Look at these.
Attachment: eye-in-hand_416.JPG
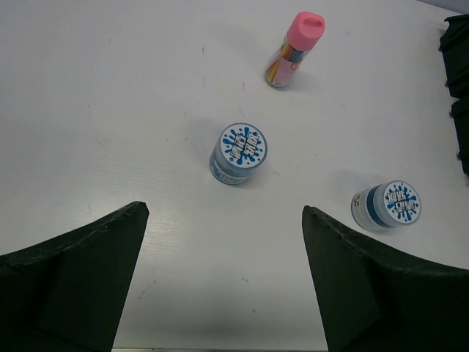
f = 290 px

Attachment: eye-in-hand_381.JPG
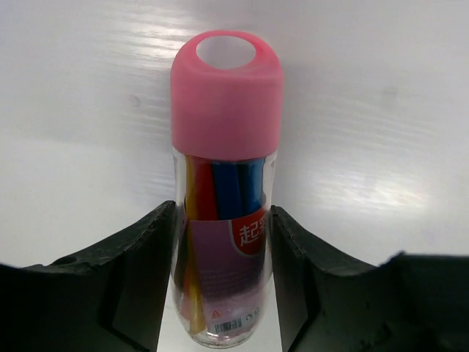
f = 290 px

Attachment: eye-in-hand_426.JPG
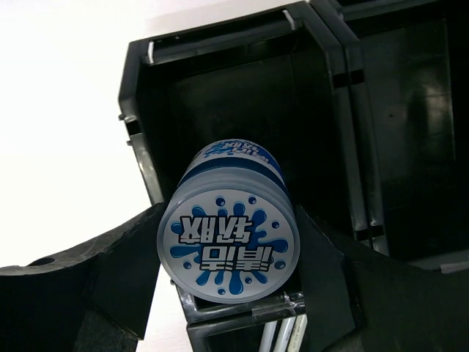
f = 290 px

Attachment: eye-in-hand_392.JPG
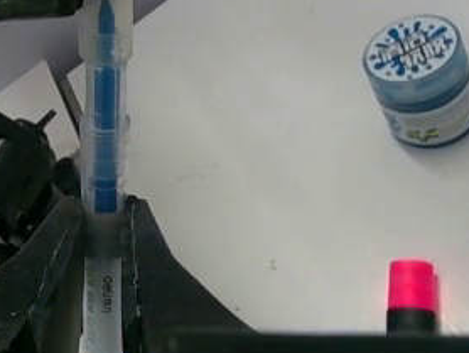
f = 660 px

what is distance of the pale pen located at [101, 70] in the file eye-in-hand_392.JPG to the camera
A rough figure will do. 12 cm
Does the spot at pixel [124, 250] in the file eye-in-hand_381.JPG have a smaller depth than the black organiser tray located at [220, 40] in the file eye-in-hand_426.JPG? yes
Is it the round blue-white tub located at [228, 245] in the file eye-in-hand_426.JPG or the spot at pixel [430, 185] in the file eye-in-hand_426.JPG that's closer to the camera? the round blue-white tub located at [228, 245] in the file eye-in-hand_426.JPG
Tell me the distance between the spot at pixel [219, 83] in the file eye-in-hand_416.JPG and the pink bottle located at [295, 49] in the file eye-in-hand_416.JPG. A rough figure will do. 13 cm
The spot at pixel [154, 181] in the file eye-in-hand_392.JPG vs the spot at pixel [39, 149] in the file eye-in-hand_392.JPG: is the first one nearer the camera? no
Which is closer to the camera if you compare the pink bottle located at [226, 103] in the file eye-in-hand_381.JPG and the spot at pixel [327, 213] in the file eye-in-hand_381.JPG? the pink bottle located at [226, 103] in the file eye-in-hand_381.JPG
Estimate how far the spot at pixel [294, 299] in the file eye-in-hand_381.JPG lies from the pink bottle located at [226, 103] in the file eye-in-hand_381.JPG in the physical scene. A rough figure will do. 8 cm
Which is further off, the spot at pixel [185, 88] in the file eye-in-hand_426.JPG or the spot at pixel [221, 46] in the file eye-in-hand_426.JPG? the spot at pixel [185, 88] in the file eye-in-hand_426.JPG
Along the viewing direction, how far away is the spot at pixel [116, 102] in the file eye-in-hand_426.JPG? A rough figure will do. 23 cm
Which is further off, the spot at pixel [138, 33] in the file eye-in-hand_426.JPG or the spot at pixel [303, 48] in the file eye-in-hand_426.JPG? the spot at pixel [138, 33] in the file eye-in-hand_426.JPG
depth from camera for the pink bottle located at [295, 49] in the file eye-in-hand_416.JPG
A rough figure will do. 39 cm
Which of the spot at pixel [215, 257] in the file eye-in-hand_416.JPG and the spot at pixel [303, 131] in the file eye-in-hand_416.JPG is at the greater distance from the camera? the spot at pixel [303, 131] in the file eye-in-hand_416.JPG
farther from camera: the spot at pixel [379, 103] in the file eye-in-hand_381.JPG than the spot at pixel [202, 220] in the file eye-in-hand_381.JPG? yes
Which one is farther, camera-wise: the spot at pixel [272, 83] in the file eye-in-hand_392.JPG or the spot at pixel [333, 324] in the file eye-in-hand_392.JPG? the spot at pixel [272, 83] in the file eye-in-hand_392.JPG
